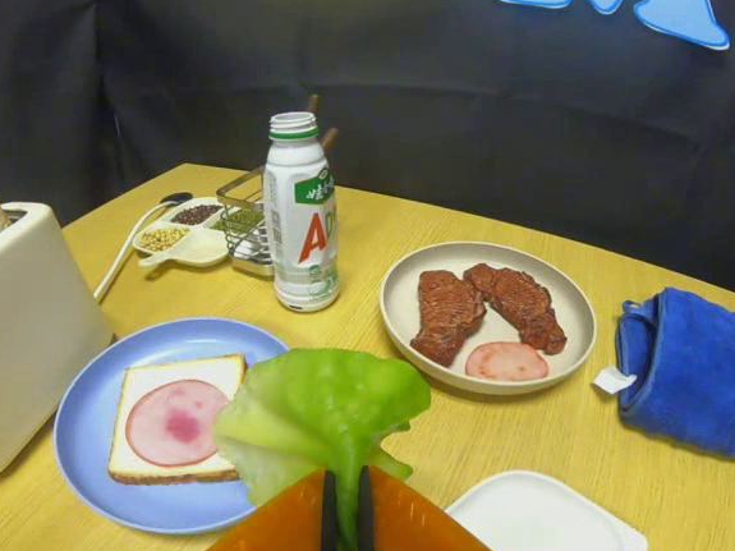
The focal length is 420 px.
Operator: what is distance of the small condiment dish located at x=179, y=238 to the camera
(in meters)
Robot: 0.516
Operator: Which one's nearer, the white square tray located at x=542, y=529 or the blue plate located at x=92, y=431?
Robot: white square tray
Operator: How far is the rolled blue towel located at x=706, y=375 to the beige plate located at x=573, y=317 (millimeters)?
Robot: 148
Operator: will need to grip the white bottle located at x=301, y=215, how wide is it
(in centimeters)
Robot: 6.0
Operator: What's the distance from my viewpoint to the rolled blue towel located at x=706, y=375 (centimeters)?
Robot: 24.0
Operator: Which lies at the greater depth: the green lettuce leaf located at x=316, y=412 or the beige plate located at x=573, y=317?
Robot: beige plate
